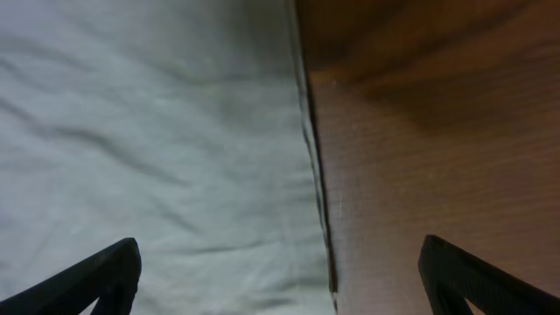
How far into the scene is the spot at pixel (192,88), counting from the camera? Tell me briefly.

Around 14.1cm.

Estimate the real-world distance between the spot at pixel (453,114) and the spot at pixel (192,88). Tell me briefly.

Looks like 12.5cm.

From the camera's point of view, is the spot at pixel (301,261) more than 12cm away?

yep

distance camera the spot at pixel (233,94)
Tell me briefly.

Its depth is about 13.9cm.

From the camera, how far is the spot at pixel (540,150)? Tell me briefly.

It's roughly 13.1cm from the lens.

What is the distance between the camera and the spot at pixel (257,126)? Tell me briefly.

Looks like 14.3cm.

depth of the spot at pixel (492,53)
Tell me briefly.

Depth: 12.2cm.

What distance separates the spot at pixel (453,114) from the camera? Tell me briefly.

It's about 13.1cm away.

